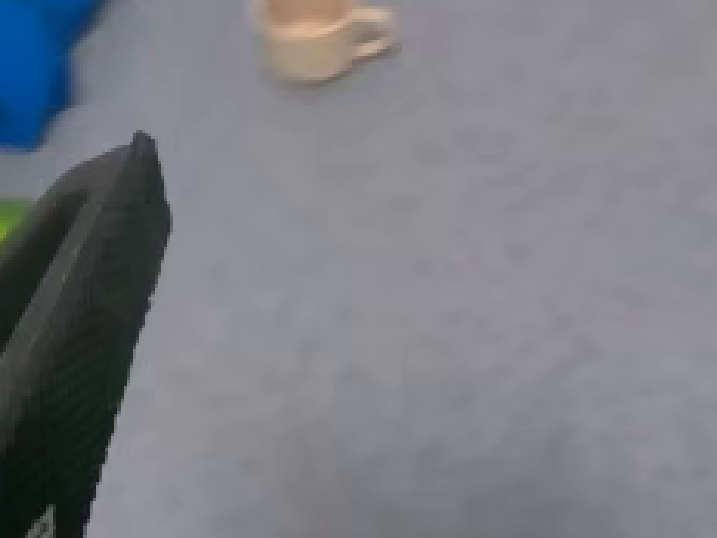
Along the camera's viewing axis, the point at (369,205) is 0.501 metres out.
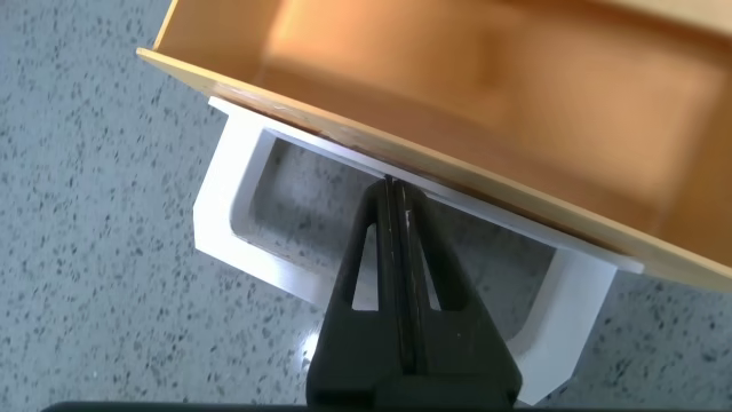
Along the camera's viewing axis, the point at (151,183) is 0.191 metres out.
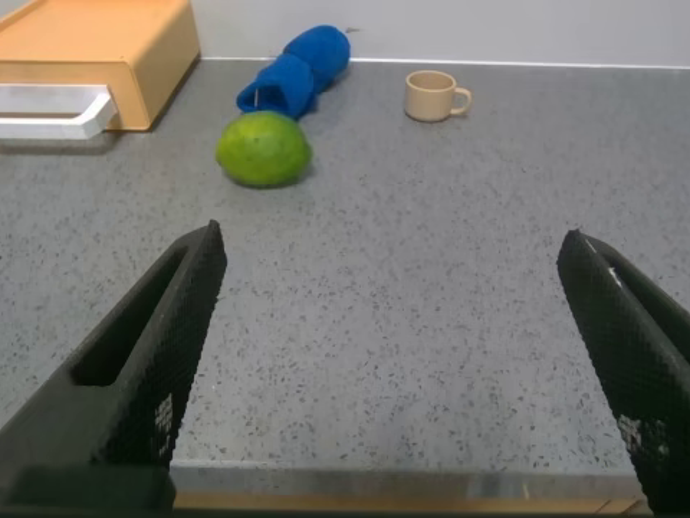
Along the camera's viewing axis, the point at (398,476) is 0.250 metres out.
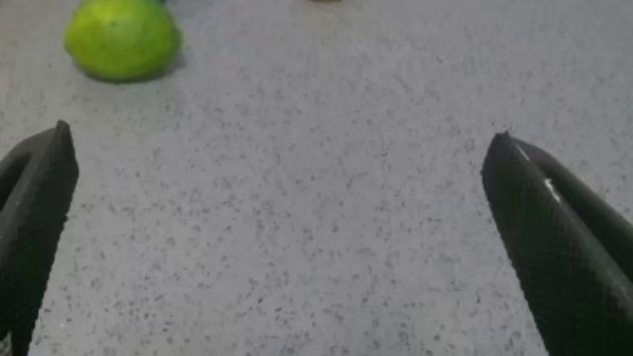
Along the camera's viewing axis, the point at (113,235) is 0.314 metres out.
